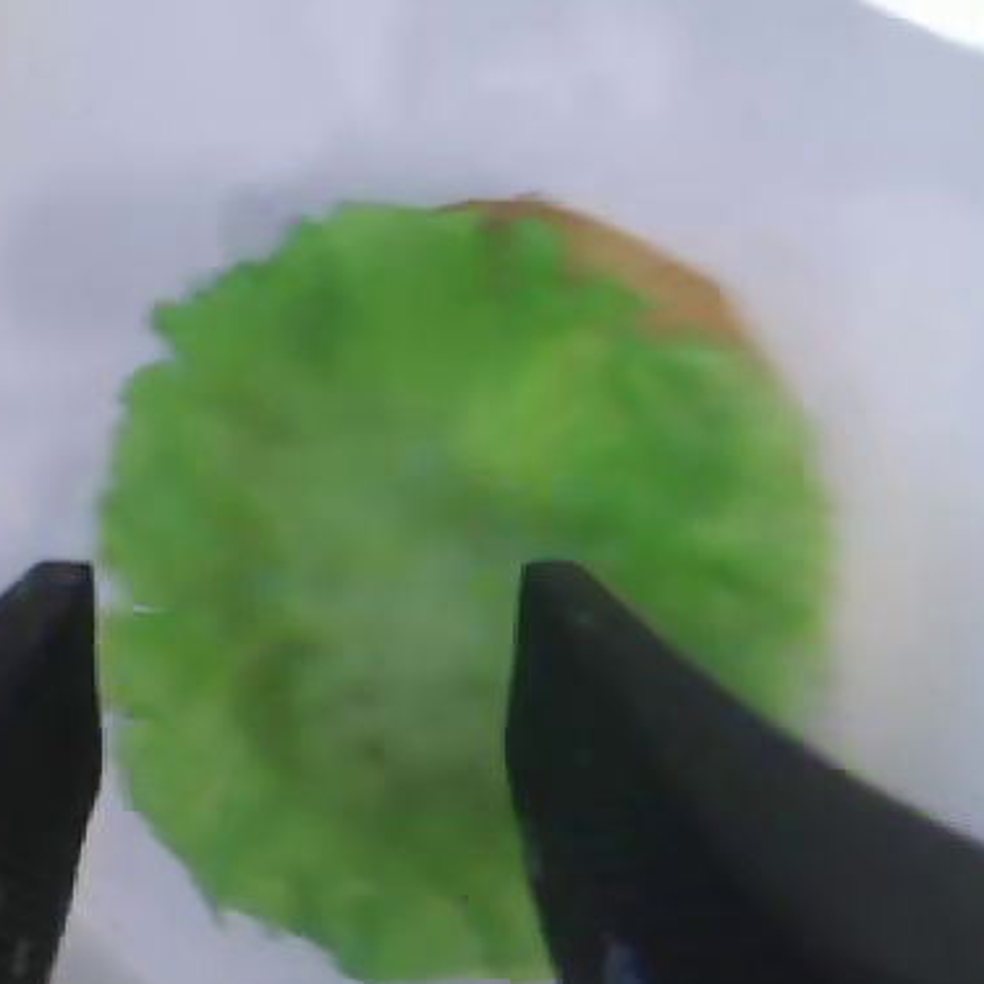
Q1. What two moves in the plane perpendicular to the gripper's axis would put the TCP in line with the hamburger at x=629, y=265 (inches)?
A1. Right 1.7 inches / up 0.8 inches.

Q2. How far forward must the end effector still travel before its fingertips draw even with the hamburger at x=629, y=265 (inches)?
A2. Around 2.5 inches.

